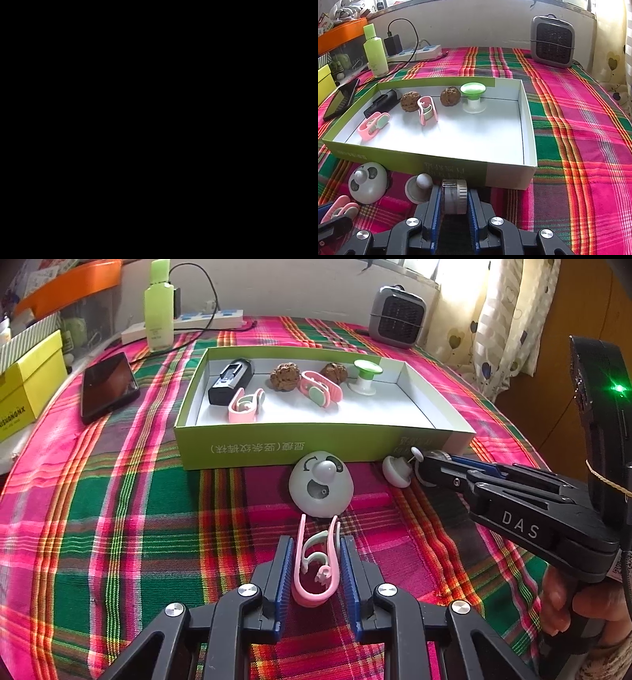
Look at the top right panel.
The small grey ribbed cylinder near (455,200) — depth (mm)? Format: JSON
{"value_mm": 105}
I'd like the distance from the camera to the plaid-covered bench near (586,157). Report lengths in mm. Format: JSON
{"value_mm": 159}
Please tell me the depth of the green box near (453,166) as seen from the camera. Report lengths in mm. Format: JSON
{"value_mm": 123}
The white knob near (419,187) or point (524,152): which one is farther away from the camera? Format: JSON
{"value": "point (524,152)"}
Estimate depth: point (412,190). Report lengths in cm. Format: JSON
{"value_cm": 12}
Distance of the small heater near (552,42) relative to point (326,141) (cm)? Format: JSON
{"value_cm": 49}
